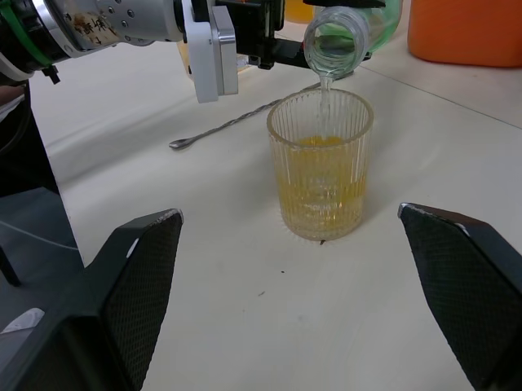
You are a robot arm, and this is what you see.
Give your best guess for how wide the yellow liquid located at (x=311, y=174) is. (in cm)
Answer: 6.2 centimeters
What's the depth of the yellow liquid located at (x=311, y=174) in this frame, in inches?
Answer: 8.3 inches
